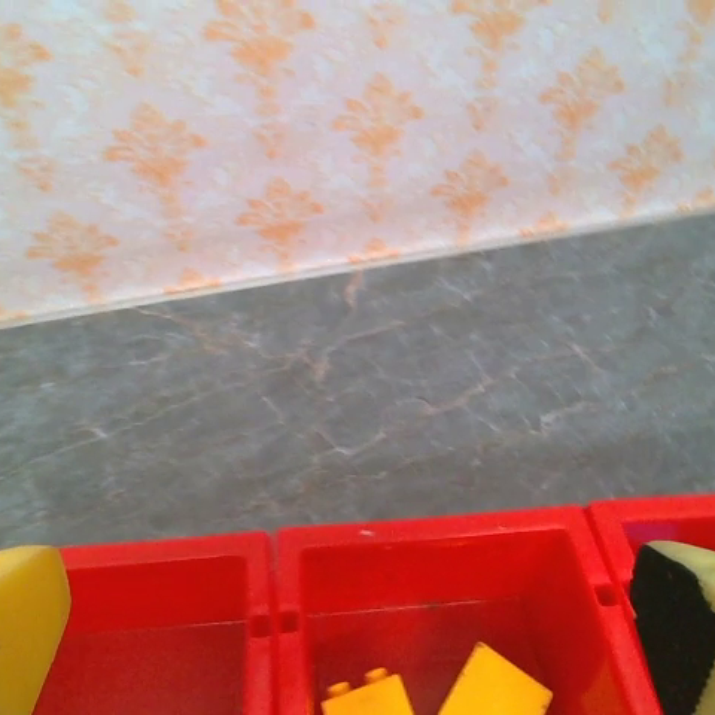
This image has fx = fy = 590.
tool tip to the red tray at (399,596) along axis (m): 0.118
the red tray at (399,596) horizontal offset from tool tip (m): right 0.028
